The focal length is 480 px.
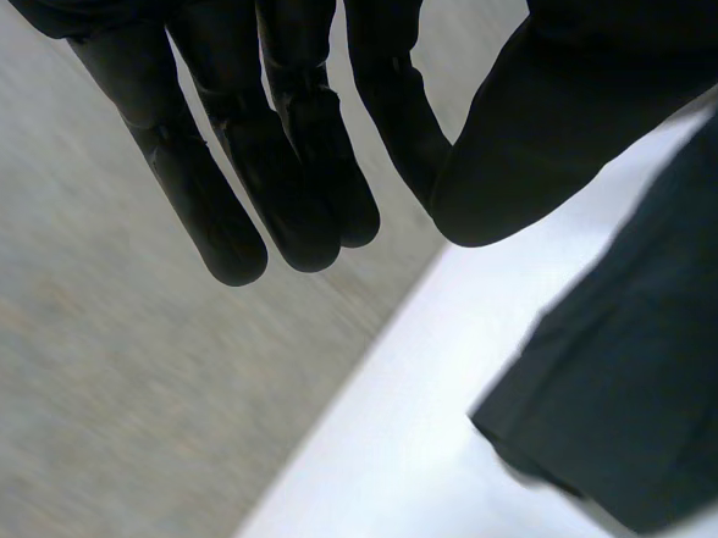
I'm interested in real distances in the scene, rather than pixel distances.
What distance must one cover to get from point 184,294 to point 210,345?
0.08 metres

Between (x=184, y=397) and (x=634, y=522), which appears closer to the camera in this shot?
(x=634, y=522)

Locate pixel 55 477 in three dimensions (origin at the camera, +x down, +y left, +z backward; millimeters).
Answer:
(269, 390, -611)

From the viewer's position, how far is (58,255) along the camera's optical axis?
62.6 centimetres

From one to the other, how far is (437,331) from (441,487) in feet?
0.83

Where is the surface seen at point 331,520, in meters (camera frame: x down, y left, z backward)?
(0.291, 0.032, -0.548)

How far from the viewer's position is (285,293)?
29.49 inches

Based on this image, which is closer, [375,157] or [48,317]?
[48,317]

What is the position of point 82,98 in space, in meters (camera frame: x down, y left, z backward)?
(-0.230, 0.371, -0.647)

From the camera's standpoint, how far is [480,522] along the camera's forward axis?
393mm

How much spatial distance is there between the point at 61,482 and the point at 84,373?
14.0cm

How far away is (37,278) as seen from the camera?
61.5 cm

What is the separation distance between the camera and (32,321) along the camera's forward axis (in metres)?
0.61

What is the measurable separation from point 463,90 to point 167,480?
82.4 centimetres

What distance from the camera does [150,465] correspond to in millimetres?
657

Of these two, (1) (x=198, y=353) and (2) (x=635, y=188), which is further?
(1) (x=198, y=353)

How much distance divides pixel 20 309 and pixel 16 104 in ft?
0.86

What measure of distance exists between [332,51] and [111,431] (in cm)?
66.7

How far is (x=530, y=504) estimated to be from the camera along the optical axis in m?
0.37

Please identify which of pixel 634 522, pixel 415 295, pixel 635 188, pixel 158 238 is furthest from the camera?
pixel 415 295

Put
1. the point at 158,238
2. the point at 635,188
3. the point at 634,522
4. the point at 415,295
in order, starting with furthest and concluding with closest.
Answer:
the point at 415,295 > the point at 158,238 > the point at 635,188 > the point at 634,522

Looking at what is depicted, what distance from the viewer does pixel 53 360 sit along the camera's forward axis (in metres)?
0.62

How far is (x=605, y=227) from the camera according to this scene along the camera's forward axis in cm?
54.7
